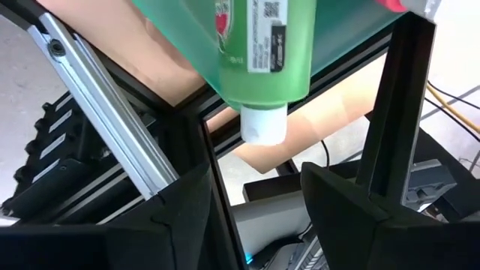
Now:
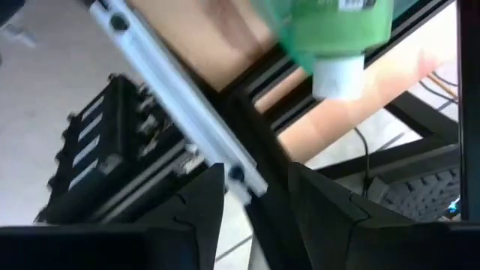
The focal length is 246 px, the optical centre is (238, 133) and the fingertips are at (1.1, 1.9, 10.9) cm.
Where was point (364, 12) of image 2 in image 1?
[273, 75]
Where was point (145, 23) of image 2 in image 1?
[87, 49]
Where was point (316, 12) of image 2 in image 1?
[231, 67]
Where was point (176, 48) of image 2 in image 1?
[123, 67]
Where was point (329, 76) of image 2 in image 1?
[250, 122]
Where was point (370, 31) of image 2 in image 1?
[277, 95]
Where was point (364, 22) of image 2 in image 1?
[271, 86]
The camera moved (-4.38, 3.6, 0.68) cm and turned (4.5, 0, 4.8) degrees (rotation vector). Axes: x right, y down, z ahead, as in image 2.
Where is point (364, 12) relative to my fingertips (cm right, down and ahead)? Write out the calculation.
Same point in image 1: (273, 75)
Lens distortion: small
Without the rotation = (273, 75) rotated by (-4.5, 0, -4.8) degrees = (268, 92)
Parallax in x = 268 - 364 = -96 px
Pixels from centre = 268 - 238 = 30 px
Depth = (focal length × move right - pixels from centre × move ahead) / parallax = (246 × (-4.38) - 30 × 0.68) / (-96) = (-1077.48 - 20.4) / (-96) = -1097.88 / (-96) = 11.4 cm
Right of the camera ≈ 5.9 cm
Down from the camera ≈ -5.7 cm
From the fingertips = (right, down, depth) - fingertips = (5.9, -5.7, 11.4) - (1.1, 1.9, 10.9) = (4.8, -7.6, 0.5) cm
Is that point where the fingertips would close? no
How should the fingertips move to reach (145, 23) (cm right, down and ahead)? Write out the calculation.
Same point in image 1: (87, 49)
Lens distortion: small
Without the rotation = (87, 49) rotated by (-4.5, 0, -4.8) degrees = (85, 83)
Parallax in x = 85 - 145 = -60 px
Pixels from centre = 85 - 238 = -153 px
Depth = (focal length × move right - pixels from centre × move ahead) / parallax = (246 × (-4.38) - (-153) × 0.68) / (-60) = (-1077.48 - (-104.04)) / (-60) = -973.44 / (-60) = 16.2 cm
Right of the camera ≈ -6.3 cm
Down from the camera ≈ -7.4 cm
From the fingertips = (right, down, depth) - fingertips = (-6.3, -7.4, 16.2) - (1.1, 1.9, 10.9) = (-7.4, -9.3, 5.3) cm
Is that point where the fingertips would close? no
